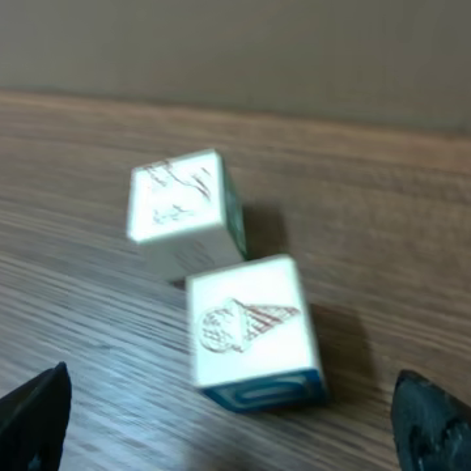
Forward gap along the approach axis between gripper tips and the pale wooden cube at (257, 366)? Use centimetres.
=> ~0.5 centimetres
